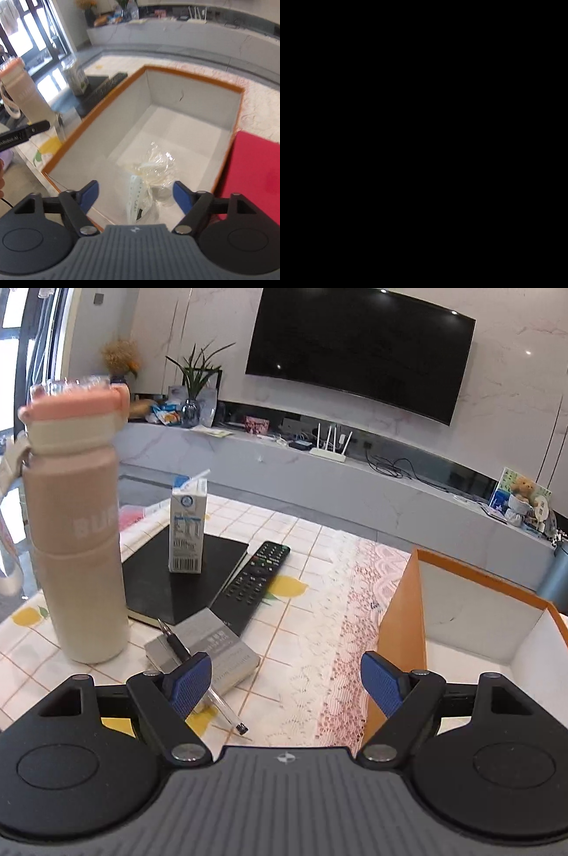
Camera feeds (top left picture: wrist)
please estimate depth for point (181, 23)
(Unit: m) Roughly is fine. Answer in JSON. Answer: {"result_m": 1.32}
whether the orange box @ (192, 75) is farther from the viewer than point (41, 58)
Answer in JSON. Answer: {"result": false}
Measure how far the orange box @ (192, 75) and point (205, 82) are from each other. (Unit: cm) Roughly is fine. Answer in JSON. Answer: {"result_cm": 3}
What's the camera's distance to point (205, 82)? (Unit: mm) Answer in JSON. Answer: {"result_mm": 276}
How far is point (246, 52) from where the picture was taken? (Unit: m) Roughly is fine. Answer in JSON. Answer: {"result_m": 1.14}
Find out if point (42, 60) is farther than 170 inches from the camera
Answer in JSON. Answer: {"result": false}
